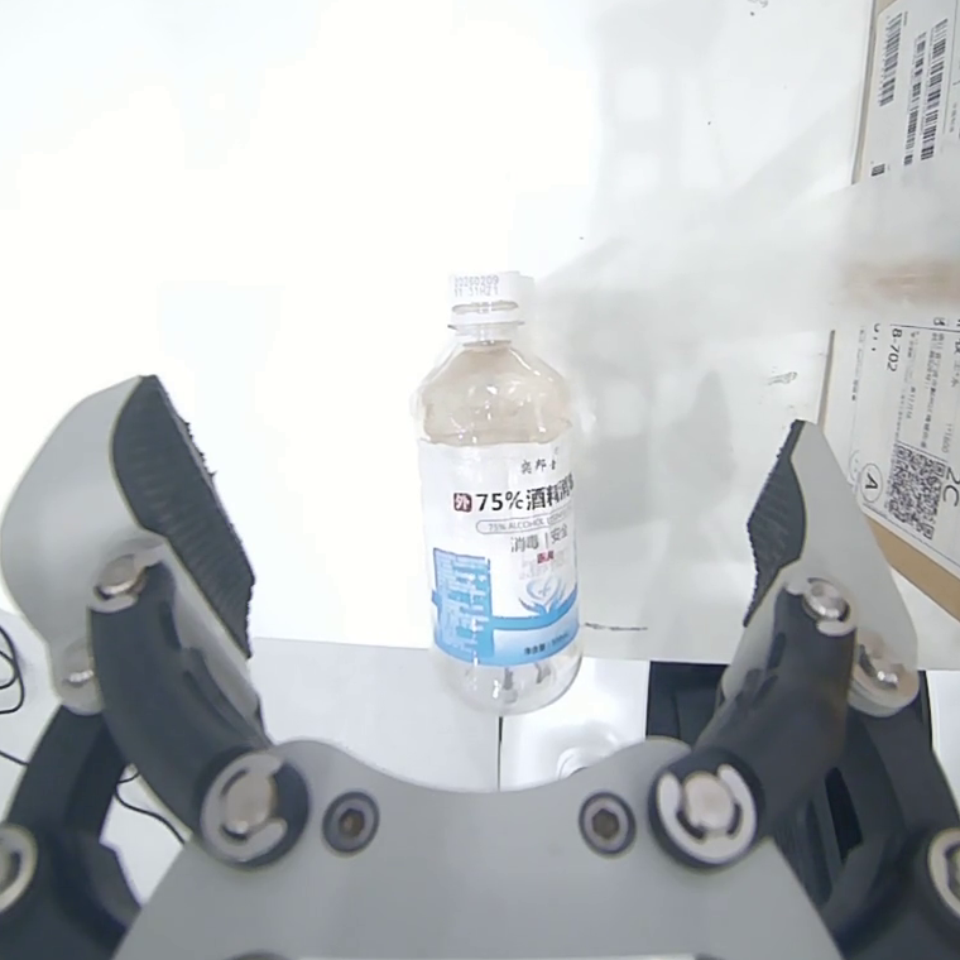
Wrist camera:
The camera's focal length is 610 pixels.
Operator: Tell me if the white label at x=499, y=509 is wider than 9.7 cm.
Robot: no
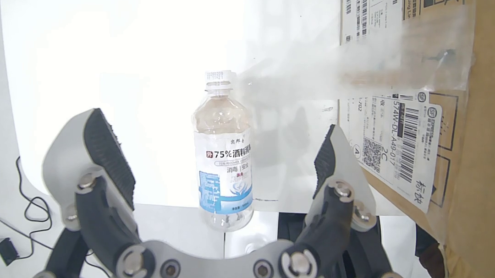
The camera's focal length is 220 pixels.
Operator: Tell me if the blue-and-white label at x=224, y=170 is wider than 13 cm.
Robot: no
